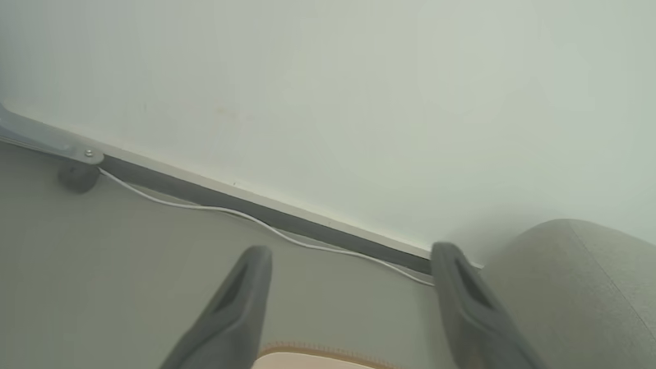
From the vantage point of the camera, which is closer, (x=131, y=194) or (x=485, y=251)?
(x=131, y=194)

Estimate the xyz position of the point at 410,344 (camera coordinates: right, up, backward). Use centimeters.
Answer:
(16.3, -31.2, -73.5)

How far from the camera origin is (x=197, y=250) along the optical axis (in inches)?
28.77

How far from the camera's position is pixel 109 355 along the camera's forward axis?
0.52m

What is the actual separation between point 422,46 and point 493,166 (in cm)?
28.4

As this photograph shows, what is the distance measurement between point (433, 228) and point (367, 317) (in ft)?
0.84

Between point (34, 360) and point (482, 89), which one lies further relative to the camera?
point (482, 89)

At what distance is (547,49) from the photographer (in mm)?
645

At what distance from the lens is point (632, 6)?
0.60 m

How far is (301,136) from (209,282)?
12.04 inches

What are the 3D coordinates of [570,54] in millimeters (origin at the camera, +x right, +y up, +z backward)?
(407, 219, -648)

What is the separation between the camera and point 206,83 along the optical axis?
0.70m

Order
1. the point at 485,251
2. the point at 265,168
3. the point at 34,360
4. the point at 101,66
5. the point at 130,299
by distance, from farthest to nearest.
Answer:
the point at 485,251 → the point at 265,168 → the point at 101,66 → the point at 130,299 → the point at 34,360

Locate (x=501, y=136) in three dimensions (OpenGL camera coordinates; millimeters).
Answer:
(330, 92, -736)

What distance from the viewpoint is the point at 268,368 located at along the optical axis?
1.500 feet

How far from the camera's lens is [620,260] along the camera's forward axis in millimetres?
565

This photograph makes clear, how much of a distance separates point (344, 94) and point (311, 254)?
0.34 m

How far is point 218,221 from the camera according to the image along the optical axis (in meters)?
0.81

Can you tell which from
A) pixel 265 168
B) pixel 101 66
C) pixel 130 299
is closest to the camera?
pixel 130 299

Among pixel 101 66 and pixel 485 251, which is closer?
pixel 101 66

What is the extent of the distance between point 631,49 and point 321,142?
0.55 m

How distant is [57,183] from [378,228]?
2.023ft

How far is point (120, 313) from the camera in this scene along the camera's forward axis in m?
0.58
